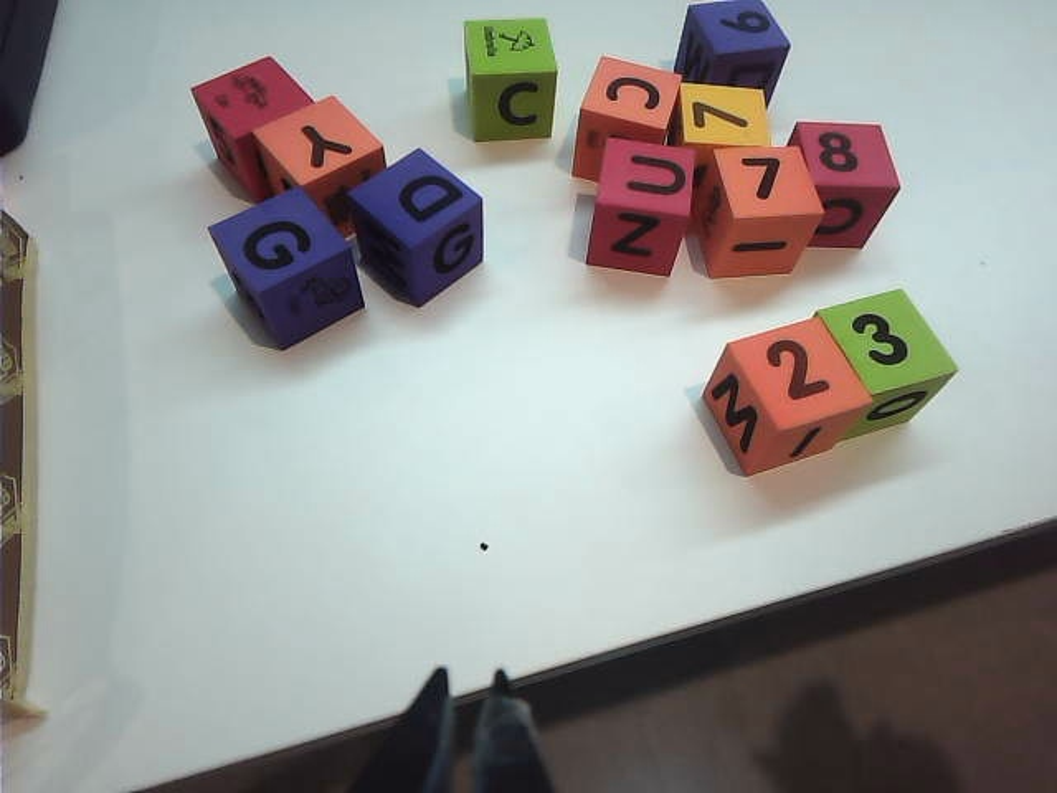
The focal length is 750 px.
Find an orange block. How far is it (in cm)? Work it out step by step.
Location: (786, 395)
Edge pixels: (721, 427), (846, 359)
Size in pixels = √((846 - 721)² + (427 - 359)²) = 142 px
True size ≈ 6.7 cm
Distance = focal length · true size / size in pixels = 750 · 6.7 / 142 = 35.4 cm
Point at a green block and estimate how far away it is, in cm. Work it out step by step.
Location: (512, 66)
Edge pixels: (467, 80), (555, 77)
Size in pixels = √((555 - 467)² + (80 - 77)²) = 88 px
True size ≈ 5.2 cm
Distance = focal length · true size / size in pixels = 750 · 5.2 / 88 = 44.3 cm
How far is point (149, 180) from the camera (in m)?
0.449
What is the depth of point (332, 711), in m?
0.311
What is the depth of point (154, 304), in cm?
40.6
